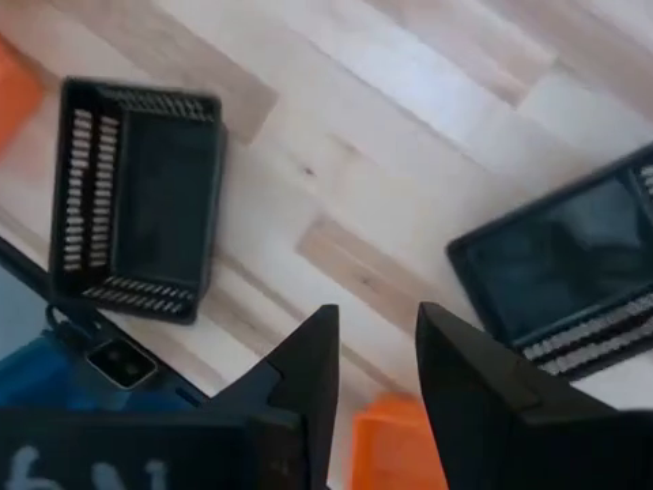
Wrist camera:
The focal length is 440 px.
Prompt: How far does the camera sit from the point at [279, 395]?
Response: 6.2 cm

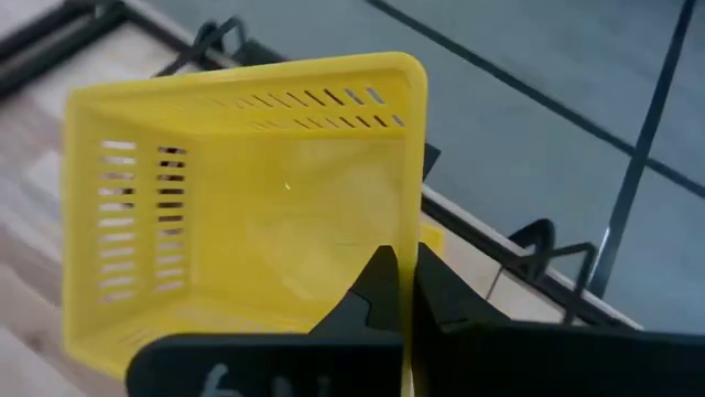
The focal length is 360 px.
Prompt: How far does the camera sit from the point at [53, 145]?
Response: 47.7 cm

